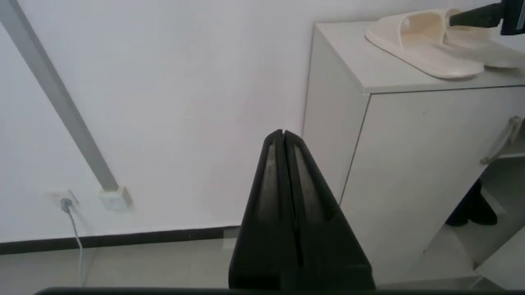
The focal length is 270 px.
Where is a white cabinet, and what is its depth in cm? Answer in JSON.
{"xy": [410, 156], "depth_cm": 34.6}
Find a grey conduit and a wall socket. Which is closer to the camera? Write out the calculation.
Grey conduit: at (57, 97), depth ≈ 48.6 cm
Wall socket: at (63, 201), depth ≈ 66.1 cm
Comparison: 48.6 < 66.1
Answer: grey conduit
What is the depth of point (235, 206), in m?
0.73
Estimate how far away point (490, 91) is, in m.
0.29
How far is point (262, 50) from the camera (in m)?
0.48
